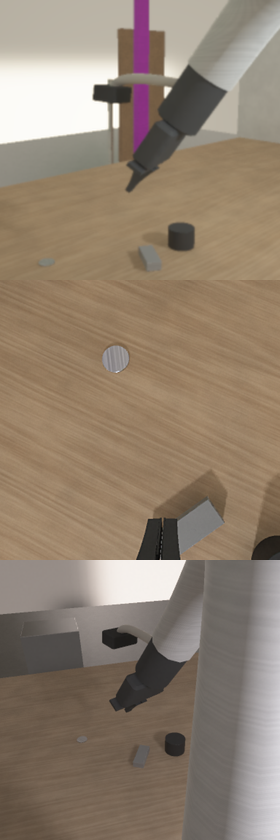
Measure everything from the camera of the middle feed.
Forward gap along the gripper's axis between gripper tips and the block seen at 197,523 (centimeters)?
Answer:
6.3 cm
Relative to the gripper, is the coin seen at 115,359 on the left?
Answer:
yes
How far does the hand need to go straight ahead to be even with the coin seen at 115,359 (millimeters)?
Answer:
148 mm
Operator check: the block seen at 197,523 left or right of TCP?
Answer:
right
